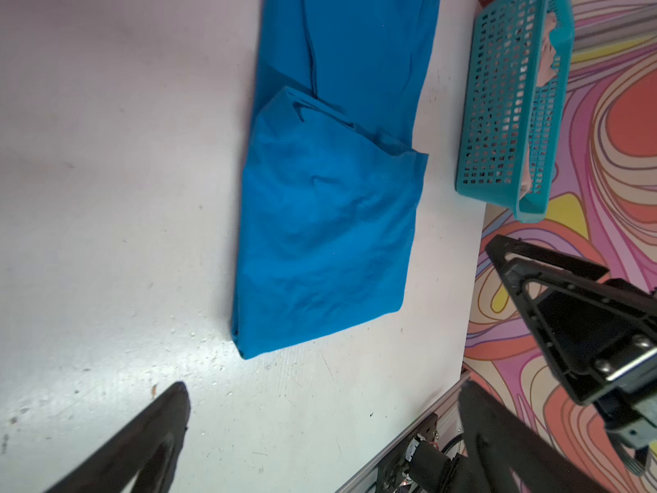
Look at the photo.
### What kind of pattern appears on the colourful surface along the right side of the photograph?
Swirling, curved multicoloured shapes

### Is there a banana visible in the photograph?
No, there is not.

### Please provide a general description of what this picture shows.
A blue piece of fabric, partly folded, lies on a pale surface near a teal perforated basket, with dark gripper parts in the foreground and a colourful swirling pattern at the right.

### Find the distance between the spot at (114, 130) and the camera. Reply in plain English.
Close to 156 millimetres.

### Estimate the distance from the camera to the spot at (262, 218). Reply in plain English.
Depth: 221 millimetres.

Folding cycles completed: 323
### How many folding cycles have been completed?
A total of 323 folding cycles have been completed.

